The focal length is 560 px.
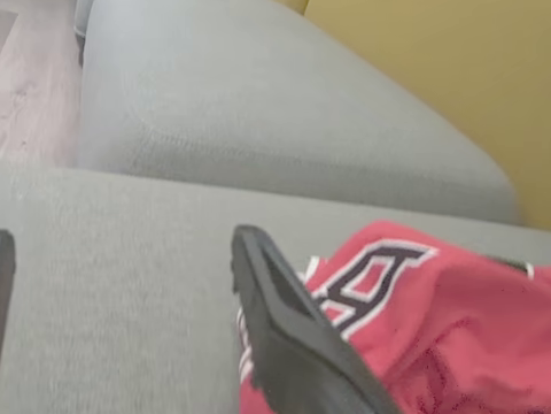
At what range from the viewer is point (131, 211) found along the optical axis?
0.40 metres

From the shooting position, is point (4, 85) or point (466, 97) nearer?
point (466, 97)

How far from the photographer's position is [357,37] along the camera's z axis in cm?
140.5

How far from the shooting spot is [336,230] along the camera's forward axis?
0.47 m

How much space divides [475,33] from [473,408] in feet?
3.08

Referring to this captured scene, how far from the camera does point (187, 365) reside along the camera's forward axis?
28.3 centimetres

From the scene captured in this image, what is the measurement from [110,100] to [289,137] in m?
0.25

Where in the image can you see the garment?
(475, 369)

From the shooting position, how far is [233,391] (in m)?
0.28

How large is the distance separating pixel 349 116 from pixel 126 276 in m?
0.54

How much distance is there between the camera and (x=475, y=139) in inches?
39.35

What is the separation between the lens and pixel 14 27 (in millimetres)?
1935

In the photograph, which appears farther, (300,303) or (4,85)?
(4,85)

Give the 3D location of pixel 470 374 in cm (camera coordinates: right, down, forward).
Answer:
(6.6, 5.9, 22.1)

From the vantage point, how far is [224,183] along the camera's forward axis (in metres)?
0.68

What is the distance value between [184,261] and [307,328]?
28.4 centimetres

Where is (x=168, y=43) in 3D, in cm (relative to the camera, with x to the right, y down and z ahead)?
(-17.1, -26.8, 90.2)

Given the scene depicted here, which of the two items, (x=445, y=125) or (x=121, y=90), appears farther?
(x=445, y=125)
